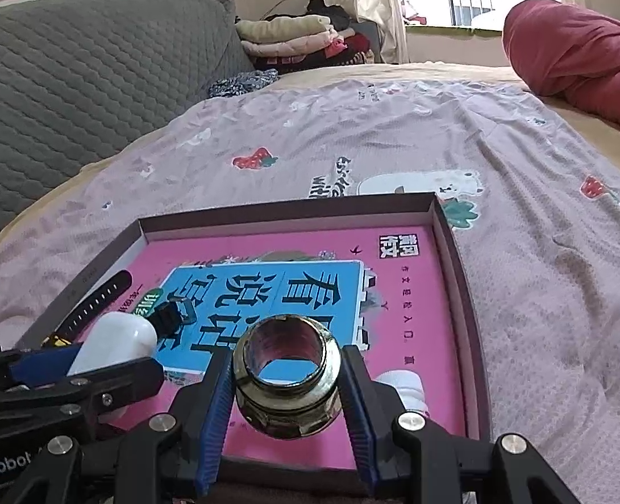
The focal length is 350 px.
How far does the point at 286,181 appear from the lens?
0.439m

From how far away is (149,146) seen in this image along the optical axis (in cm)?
67.2

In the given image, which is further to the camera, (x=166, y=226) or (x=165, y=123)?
(x=165, y=123)

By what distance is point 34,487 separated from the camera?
41 millimetres

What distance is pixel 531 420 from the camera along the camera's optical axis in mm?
132

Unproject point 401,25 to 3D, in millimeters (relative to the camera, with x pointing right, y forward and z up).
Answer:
(710, 2157, 1702)

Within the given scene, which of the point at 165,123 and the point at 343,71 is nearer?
the point at 165,123

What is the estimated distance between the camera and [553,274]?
22.2 centimetres

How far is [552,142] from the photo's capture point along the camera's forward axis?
424 millimetres

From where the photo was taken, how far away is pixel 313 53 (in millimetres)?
1649

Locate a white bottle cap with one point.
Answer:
[406, 388]

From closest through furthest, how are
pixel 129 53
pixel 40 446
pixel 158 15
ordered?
pixel 40 446
pixel 129 53
pixel 158 15

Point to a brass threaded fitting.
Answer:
[287, 383]

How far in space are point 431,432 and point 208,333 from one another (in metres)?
0.179

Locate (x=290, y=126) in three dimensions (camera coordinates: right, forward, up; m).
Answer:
(-0.035, 0.619, 0.232)

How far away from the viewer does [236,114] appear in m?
0.765

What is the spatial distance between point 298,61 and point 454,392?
6.191 feet

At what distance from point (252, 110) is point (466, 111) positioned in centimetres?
49.0

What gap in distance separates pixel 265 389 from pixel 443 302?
148 mm
